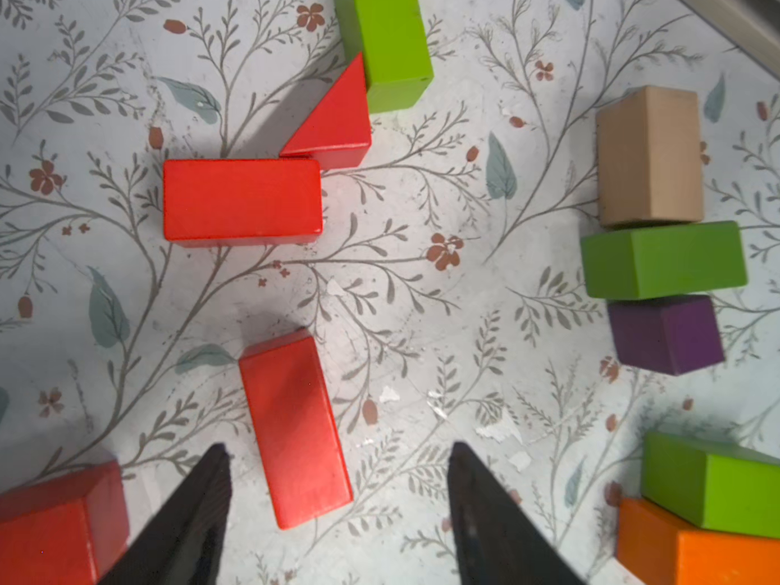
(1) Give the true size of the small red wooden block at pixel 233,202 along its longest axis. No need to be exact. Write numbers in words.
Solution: Six centimetres.
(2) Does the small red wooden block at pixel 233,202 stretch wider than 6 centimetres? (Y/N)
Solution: N.
